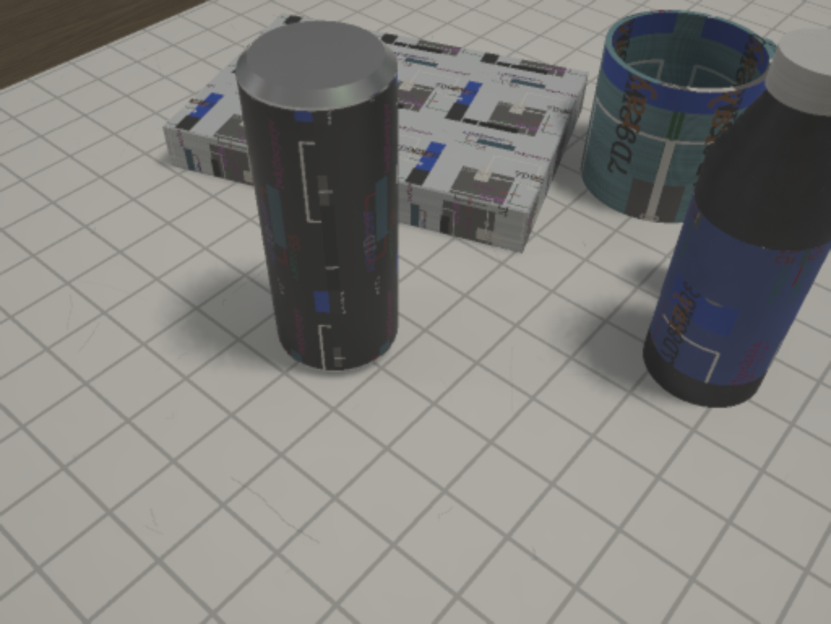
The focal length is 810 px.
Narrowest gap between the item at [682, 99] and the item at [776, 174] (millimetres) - 68 mm
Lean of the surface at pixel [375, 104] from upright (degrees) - 1 deg
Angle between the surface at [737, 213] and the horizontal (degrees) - 90 deg
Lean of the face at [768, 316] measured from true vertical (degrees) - 0 deg
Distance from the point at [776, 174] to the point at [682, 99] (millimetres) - 119 mm
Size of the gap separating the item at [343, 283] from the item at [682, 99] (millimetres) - 136 mm
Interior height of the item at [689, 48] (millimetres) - 73 mm
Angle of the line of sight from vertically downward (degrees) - 44 deg
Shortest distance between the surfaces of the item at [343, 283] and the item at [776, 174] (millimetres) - 107 mm
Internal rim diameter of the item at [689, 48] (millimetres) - 74 mm
